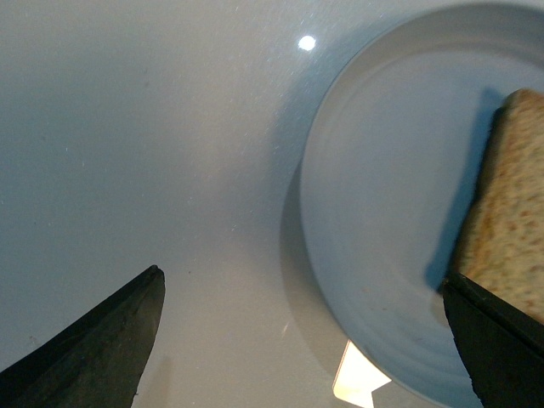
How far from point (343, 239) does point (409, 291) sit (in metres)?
0.042

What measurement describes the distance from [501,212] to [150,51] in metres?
0.200

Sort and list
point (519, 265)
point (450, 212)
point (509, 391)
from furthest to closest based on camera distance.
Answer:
point (450, 212)
point (519, 265)
point (509, 391)

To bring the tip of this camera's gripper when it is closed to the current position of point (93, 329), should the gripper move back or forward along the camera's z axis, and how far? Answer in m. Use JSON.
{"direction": "back", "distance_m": 0.030}

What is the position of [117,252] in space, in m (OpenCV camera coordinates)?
(-0.081, 0.023, 0.177)

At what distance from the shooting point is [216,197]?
0.594ft

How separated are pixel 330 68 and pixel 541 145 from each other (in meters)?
0.111

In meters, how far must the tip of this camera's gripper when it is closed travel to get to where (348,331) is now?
0.071

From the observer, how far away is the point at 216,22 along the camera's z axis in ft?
0.628

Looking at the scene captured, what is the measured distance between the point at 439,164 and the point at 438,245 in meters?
0.042

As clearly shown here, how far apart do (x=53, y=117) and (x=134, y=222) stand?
7.4 centimetres

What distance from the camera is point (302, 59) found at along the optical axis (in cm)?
18.9

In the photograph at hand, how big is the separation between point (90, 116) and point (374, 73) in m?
0.154

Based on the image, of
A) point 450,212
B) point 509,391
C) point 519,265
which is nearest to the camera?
point 509,391

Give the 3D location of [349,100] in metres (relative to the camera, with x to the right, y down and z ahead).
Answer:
(0.041, -0.056, 0.176)

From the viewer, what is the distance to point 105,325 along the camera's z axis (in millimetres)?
73

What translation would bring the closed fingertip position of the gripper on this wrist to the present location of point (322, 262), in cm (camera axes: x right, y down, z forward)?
(1.7, 0.6, 7.1)

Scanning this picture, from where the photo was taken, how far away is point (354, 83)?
0.174m

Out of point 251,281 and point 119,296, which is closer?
point 119,296

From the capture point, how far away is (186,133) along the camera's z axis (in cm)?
18.5

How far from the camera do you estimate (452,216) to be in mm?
175

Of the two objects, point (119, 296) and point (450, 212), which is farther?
point (450, 212)

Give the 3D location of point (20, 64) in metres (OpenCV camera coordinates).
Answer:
(-0.138, -0.080, 0.186)

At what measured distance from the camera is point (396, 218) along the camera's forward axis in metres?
0.175

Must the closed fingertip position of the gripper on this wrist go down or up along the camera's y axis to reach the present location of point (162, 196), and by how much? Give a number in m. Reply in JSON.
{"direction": "up", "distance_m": 0.028}

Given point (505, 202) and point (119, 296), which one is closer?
point (119, 296)

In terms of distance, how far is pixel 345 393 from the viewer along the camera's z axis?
0.171 metres
